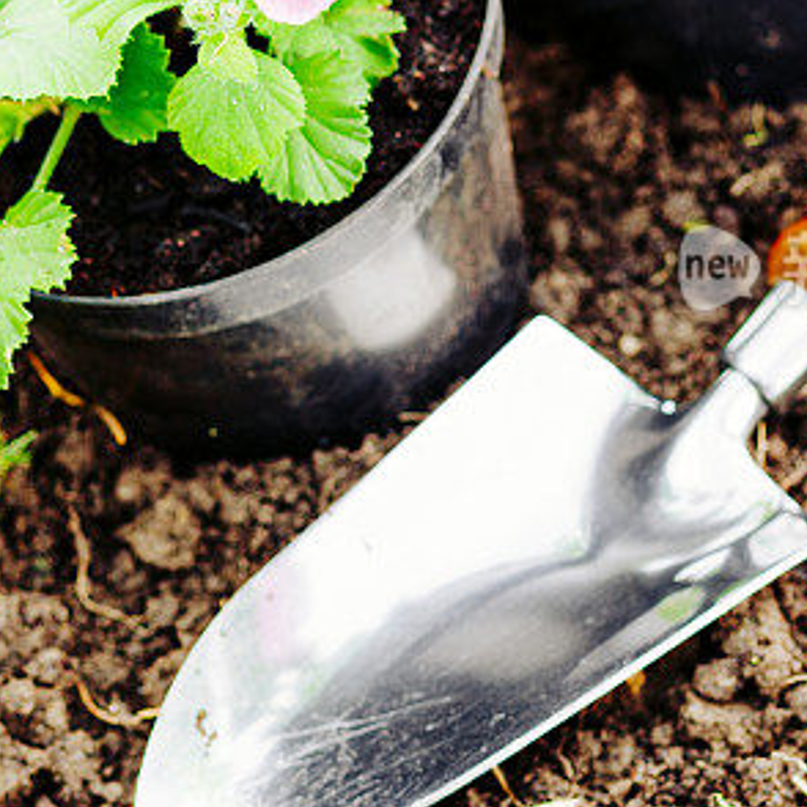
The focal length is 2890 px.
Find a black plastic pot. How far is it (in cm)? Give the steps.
Position in the image: (328, 297)
Edges: (130, 429), (514, 177)
Apparent span = √((514 − 130)² + (429 − 177)²) = 459 px
Real span ≈ 10.0 cm
Depth = focal length × real span ÷ apparent span = 2890 × 10.0 ÷ 459 = 63.0 cm
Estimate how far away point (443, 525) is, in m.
0.629
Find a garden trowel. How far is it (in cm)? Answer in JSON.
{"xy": [621, 470], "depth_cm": 63.1}
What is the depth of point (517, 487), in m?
0.632
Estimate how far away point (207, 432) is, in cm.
65.1
